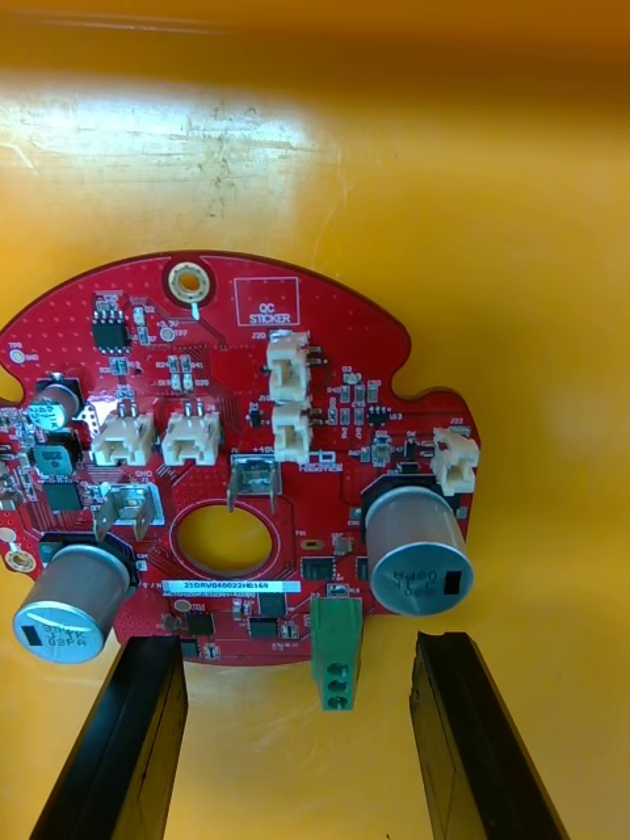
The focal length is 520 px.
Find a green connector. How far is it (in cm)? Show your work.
Pixel: (336, 650)
Endpoints: (336, 595), (336, 710)
Span in pixels = 710 - 595 = 115 px
Real span ≈ 2.2 cm
Distance from the camera = focal length * real span / span in pixels = 520 * 2.2 / 115 = 9.9 cm
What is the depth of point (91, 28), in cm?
7.5
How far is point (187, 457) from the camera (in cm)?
8.2
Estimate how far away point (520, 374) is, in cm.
9.2
